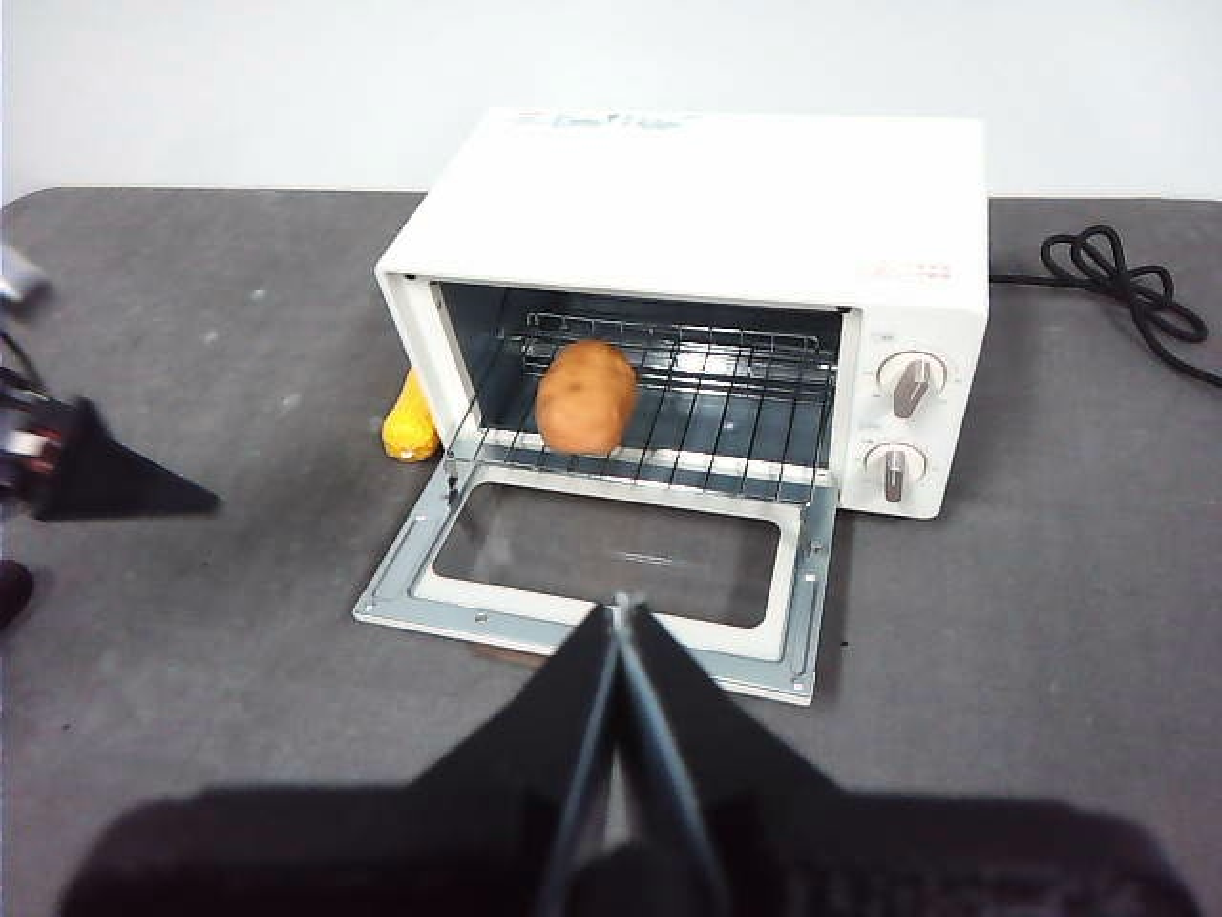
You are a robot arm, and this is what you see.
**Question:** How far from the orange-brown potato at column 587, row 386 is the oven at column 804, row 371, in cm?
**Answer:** Approximately 20.7 centimeters.

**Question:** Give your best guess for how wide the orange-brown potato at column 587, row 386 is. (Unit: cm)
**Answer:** 6.3 centimeters wide.

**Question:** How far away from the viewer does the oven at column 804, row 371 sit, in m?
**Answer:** It's about 0.664 meters away.

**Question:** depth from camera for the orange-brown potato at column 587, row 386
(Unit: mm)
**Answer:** About 537 millimeters from the camera.

